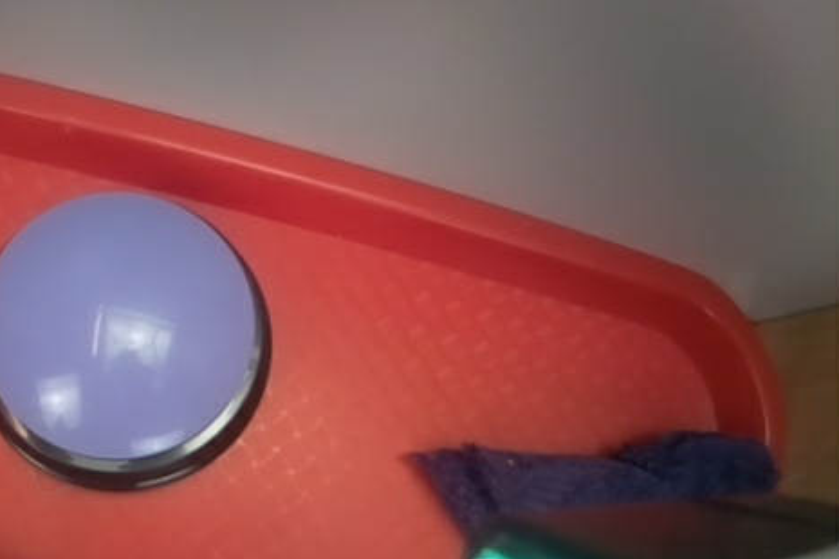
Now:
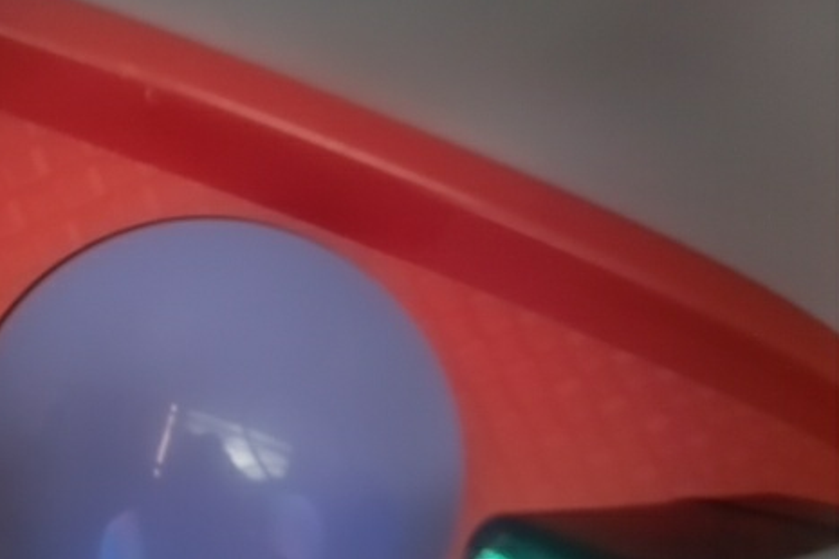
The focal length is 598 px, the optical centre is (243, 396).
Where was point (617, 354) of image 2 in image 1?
[389, 256]
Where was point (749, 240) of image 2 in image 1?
[449, 169]
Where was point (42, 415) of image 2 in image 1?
[22, 302]
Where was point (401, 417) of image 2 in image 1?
[216, 286]
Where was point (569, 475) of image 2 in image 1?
[362, 335]
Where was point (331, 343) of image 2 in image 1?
[173, 250]
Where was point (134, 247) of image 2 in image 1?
[63, 212]
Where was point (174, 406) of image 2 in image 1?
[91, 289]
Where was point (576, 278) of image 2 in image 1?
[345, 209]
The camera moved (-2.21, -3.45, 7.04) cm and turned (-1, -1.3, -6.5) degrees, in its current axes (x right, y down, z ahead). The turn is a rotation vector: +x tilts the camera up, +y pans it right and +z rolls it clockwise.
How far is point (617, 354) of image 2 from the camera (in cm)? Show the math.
Match in image 1: (389, 256)
Lens distortion: too large to triangulate
Depth by eye ~ 12.4 cm
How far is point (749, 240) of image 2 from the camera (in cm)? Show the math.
Match in image 1: (449, 169)
Lens distortion: too large to triangulate
Depth by eye ~ 10.5 cm
